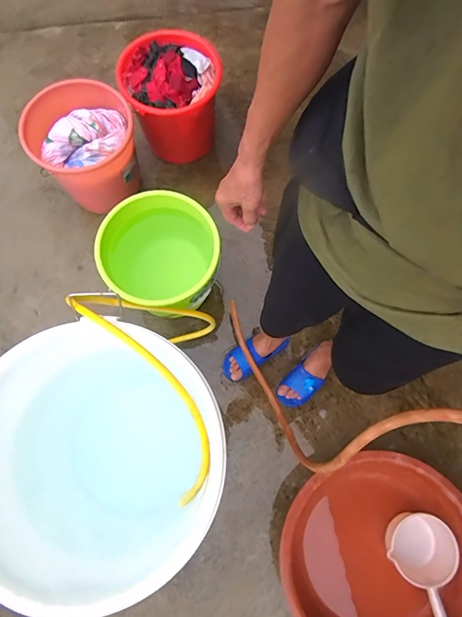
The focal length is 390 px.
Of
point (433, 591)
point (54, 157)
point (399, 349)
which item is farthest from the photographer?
point (54, 157)

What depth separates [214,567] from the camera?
1.139 m

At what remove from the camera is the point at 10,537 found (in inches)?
31.08

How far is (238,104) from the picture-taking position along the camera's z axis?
1.678 metres

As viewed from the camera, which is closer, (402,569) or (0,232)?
(402,569)

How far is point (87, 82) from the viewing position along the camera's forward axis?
1.251 meters

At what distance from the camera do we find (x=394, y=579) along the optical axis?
113.6 centimetres

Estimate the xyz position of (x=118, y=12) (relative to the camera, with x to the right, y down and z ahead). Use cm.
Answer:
(-53.3, -140.1, 185.9)

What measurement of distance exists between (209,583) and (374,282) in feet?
3.429

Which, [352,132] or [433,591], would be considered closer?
[352,132]

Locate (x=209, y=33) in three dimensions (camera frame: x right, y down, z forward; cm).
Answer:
(-9.5, -122.7, 174.8)

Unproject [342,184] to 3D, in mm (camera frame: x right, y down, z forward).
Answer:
(123, -137, 433)

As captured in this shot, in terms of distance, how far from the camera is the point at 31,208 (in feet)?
4.841

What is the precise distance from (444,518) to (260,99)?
3.938 feet

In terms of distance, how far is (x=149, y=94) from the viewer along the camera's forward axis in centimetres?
127.4

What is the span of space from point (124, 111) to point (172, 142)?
0.291 m

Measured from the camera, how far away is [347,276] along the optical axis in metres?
0.563

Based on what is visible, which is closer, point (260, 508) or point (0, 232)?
point (260, 508)

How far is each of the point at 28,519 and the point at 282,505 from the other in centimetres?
71.4

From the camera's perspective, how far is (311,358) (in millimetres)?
1296

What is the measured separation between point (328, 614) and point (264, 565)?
0.689ft

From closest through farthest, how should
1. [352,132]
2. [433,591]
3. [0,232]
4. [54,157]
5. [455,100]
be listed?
[455,100] < [352,132] < [433,591] < [54,157] < [0,232]

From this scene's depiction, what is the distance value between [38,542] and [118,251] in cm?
77.5
